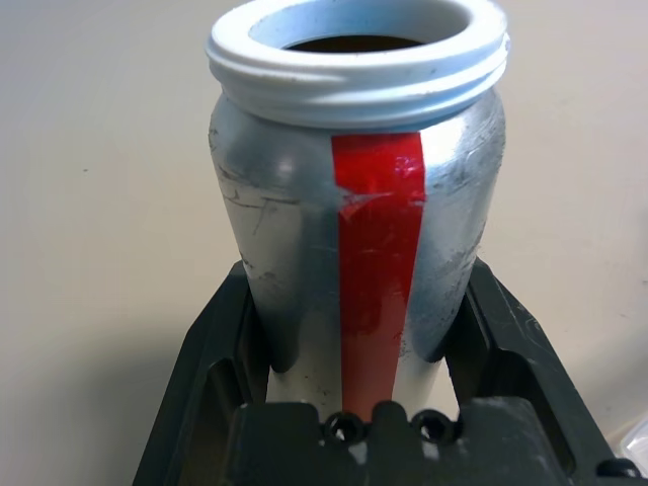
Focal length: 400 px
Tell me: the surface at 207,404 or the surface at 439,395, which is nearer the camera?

The surface at 207,404

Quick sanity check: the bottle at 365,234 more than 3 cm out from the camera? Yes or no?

Yes

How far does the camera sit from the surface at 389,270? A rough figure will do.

Approximately 7 cm

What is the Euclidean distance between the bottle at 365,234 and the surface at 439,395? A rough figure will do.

Approximately 11 cm

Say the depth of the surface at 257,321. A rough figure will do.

Approximately 9 cm

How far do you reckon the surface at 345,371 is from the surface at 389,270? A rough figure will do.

Approximately 3 cm

